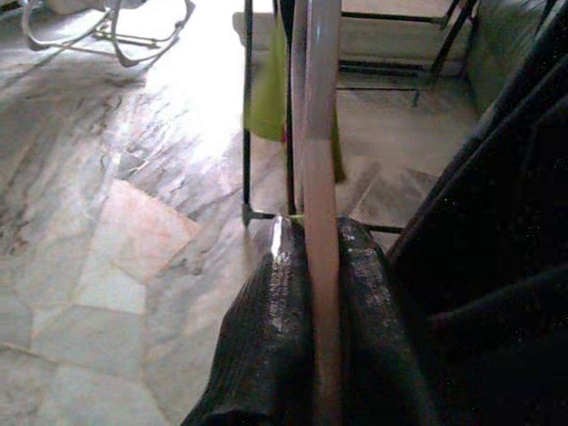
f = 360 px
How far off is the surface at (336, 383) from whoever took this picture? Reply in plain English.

66 millimetres.

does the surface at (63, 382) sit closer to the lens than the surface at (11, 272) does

Yes

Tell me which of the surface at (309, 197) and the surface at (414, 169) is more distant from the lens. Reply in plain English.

The surface at (414, 169), it's more distant.

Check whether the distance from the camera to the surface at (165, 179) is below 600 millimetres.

No

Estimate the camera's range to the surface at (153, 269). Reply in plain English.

It's about 871 millimetres away.

